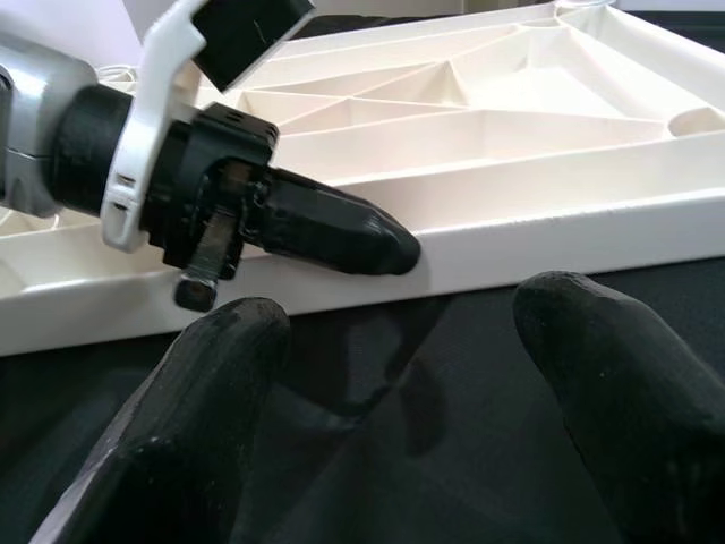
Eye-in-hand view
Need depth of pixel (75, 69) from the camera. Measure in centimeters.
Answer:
The camera is 15.3 cm from pixel (75, 69).
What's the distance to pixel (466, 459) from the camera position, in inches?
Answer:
6.4 in from the camera.
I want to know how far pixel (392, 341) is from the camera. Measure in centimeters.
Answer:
20.3 cm, roughly.
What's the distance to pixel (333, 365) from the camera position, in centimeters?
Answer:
19.9 cm from the camera.
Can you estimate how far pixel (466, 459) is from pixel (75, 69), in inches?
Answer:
7.4 in
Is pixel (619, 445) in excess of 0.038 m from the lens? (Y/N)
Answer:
Y.
